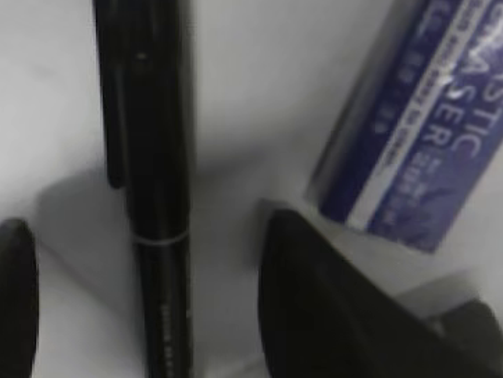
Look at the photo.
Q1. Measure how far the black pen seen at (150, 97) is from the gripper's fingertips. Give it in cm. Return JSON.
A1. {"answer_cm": 3.6}

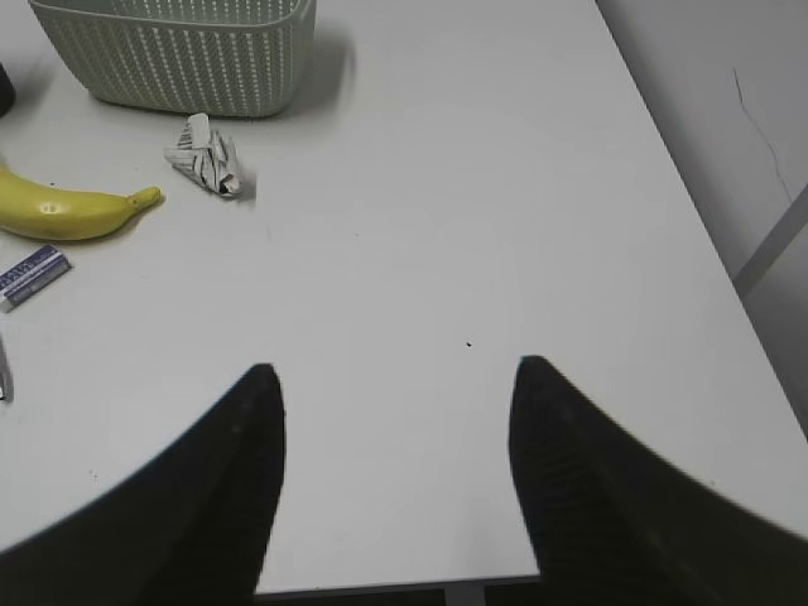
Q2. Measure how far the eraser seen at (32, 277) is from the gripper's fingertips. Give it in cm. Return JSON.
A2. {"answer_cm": 35.8}

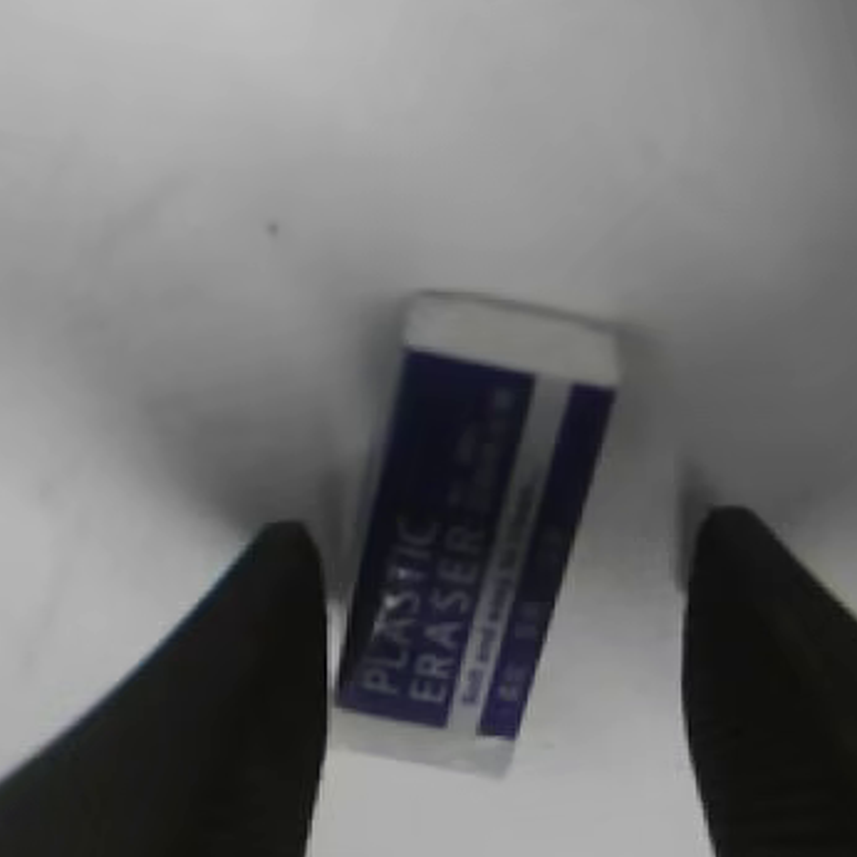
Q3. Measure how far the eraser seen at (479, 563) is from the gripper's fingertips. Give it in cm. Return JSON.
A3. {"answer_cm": 1.2}

